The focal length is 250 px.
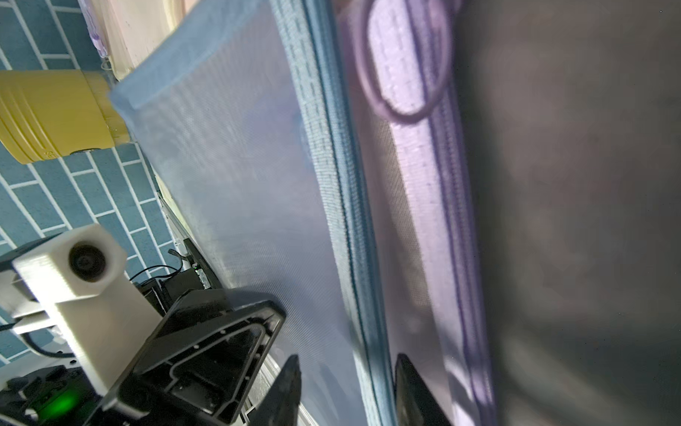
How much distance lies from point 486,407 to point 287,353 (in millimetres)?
184

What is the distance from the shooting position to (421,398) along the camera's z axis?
2.74 inches

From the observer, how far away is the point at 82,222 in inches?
21.71

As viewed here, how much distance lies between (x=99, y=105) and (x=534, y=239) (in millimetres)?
558

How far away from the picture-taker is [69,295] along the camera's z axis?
5.31 inches

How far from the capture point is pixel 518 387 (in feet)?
0.26

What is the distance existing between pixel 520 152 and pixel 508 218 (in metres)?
0.02

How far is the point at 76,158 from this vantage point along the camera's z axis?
0.51m

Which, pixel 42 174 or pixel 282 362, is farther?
pixel 42 174

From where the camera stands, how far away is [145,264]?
672mm

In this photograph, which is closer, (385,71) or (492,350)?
(385,71)

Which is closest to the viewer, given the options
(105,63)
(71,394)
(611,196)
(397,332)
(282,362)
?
(611,196)

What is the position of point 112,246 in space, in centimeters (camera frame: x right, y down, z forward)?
(-13.9, 1.9, 15.2)

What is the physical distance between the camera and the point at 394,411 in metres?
0.10

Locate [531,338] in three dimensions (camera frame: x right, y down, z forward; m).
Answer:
(0.054, 0.033, 0.070)

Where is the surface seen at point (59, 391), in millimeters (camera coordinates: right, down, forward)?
(-183, 108, 159)

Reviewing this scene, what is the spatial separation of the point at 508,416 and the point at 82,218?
30.78 inches

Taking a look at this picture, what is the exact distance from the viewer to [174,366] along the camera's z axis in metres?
0.14

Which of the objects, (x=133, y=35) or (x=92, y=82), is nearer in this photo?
(x=133, y=35)

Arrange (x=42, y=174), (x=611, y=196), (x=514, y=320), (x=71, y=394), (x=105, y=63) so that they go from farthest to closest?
(x=42, y=174) → (x=105, y=63) → (x=71, y=394) → (x=514, y=320) → (x=611, y=196)

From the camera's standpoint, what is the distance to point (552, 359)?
0.07m

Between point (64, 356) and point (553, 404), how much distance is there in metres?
0.29

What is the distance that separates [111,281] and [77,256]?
2.6cm
